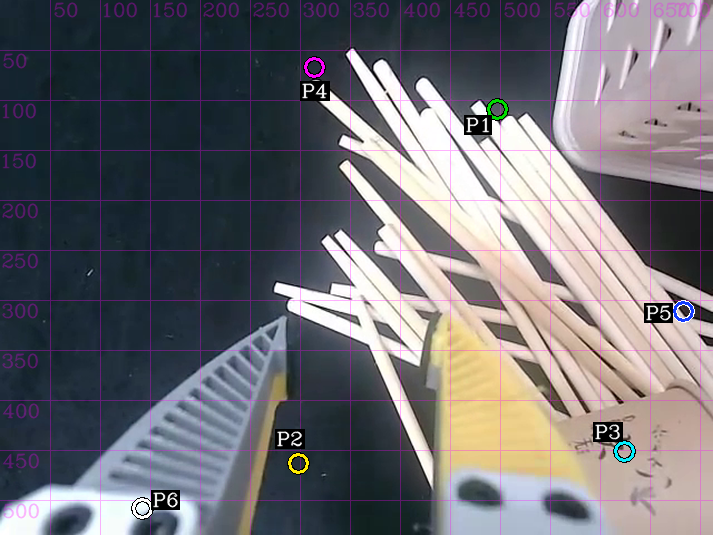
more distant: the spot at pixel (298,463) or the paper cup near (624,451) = spot at pixel (298,463)
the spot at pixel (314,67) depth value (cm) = 20
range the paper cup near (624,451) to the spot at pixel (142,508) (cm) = 14
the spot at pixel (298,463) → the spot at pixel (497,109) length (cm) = 16
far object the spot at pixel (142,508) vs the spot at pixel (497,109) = spot at pixel (497,109)
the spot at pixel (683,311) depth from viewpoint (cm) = 20
